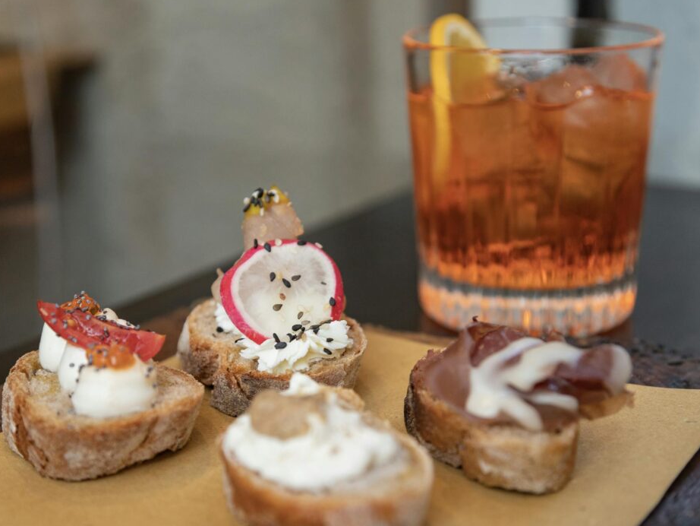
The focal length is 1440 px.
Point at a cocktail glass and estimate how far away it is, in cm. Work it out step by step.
Pixel: (531, 169)
Edges: (518, 324), (545, 20)
Size in pixels = √((545 − 518)² + (324 − 20)²) = 305 px
True size ≈ 9.2 cm
Distance from the camera = focal length × true size ÷ size in pixels = 1440 × 9.2 ÷ 305 = 43.4 cm
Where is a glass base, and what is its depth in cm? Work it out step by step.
Pixel: (528, 305)
Edges: (421, 301), (632, 308)
Size in pixels = √((632 − 421)² + (308 − 301)²) = 211 px
True size ≈ 6.5 cm
Distance from the camera = focal length × true size ÷ size in pixels = 1440 × 6.5 ÷ 211 = 44.4 cm
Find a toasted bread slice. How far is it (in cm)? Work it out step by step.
Pixel: (91, 436)
Edges: (3, 423), (192, 424)
Size in pixels = √((192 − 3)² + (424 − 423)²) = 189 px
True size ≈ 4.8 cm
Distance from the camera = focal length × true size ÷ size in pixels = 1440 × 4.8 ÷ 189 = 36.6 cm
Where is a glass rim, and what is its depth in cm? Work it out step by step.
Pixel: (544, 20)
Edges: (402, 39), (663, 34)
Size in pixels = √((663 − 402)² + (39 − 34)²) = 261 px
True size ≈ 8.4 cm
Distance from the camera = focal length × true size ÷ size in pixels = 1440 × 8.4 ÷ 261 = 46.3 cm
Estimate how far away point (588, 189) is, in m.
0.431
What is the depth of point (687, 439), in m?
0.369
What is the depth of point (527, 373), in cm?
35.0
